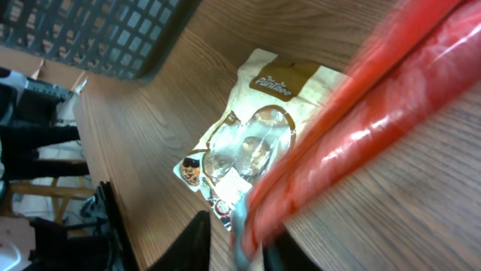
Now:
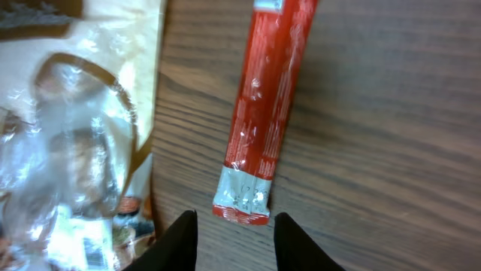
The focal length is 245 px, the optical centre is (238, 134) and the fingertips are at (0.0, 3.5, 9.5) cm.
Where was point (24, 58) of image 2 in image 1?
[262, 100]
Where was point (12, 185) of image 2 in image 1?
[213, 146]
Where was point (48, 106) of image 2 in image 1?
[256, 122]
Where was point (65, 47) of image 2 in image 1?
[282, 104]
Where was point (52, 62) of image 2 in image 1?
[274, 107]
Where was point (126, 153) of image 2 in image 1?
[277, 161]
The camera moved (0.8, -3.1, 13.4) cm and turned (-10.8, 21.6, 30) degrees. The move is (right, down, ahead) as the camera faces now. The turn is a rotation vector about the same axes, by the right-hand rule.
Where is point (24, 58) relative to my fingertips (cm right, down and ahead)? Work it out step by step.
Match in image 1: (262, 100)
Lens distortion: small
Without the rotation = (262, 100) rotated by (10.8, -21.6, -30) degrees = (135, 67)
Parallax in x = 135 - 24 = 111 px
Pixels from centre = 135 - 238 = -103 px
Depth = (focal length · move right - pixels from centre · move ahead) / parallax = (245 · 0.8 - (-103) · 13.4) / 111 = (196 - (-1380.2)) / 111 = 1576.2 / 111 = 14.2 cm
Right of the camera ≈ -12.6 cm
Down from the camera ≈ -4.5 cm
From the fingertips = (right, down, depth) - fingertips = (-12.6, -4.5, 14.2) - (0.0, 3.5, 9.5) = (-12.6, -8.0, 4.7) cm
Between the fingers? no
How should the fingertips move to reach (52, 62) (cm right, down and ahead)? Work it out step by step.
Match in image 1: (274, 107)
Lens distortion: small
Without the rotation = (274, 107) rotated by (10.8, -21.6, -30) degrees = (151, 68)
Parallax in x = 151 - 52 = 99 px
Pixels from centre = 151 - 238 = -87 px
Depth = (focal length · move right - pixels from centre · move ahead) / parallax = (245 · 0.8 - (-87) · 13.4) / 99 = (196 - (-1165.8)) / 99 = 1361.8 / 99 = 13.8 cm
Right of the camera = (x - centre x) · depth / focal length = (52 - 238) · 13.8 / 245 = -10.5 cm
Down from the camera = (y - centre y) · depth / focal length = (62 - 134) · 13.8 / 245 = -4.1 cm
From the fingertips = (right, down, depth) - fingertips = (-10.5, -4.1, 13.8) - (0.0, 3.5, 9.5) = (-10.5, -7.6, 4.3) cm
Between the fingers? no
